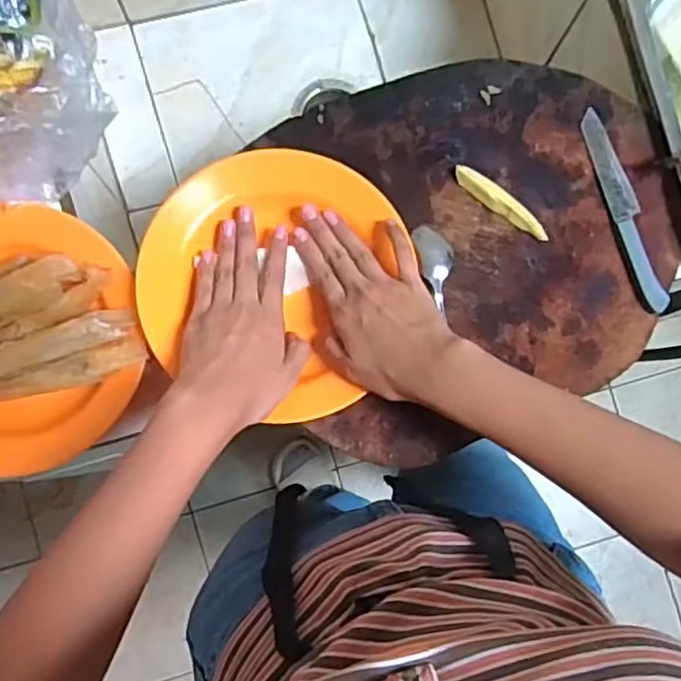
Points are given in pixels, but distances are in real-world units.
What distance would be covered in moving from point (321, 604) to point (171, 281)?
27.7 cm

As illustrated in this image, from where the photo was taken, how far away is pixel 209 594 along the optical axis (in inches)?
20.41

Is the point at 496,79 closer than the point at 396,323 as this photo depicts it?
No

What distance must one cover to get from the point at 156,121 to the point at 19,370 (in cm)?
48.6

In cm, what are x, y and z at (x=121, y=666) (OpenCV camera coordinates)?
(-39.2, 59.3, 118.2)

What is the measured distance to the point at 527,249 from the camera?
57.6 cm

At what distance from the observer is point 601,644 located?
23.5 centimetres

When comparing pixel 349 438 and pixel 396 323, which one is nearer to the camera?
pixel 396 323

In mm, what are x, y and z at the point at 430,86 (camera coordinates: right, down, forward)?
(80, -215, 598)

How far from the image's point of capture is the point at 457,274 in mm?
571

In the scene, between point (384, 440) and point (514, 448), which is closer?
point (514, 448)

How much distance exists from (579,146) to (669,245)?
0.117 m

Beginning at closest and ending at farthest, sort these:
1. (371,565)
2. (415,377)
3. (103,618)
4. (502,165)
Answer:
(103,618)
(371,565)
(415,377)
(502,165)

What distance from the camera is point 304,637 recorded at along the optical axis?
0.376 meters

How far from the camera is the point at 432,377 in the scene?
1.507 ft

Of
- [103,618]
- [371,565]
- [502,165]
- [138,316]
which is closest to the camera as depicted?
[103,618]

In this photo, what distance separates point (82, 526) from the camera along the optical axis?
15.01 inches

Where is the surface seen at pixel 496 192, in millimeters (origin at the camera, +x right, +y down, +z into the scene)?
(133, -121, 572)

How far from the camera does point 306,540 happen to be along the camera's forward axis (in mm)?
491

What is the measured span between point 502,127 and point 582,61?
0.207m

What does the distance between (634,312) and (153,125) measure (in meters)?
0.641

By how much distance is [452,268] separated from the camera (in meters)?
0.564

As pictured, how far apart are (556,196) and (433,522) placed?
31.3 centimetres
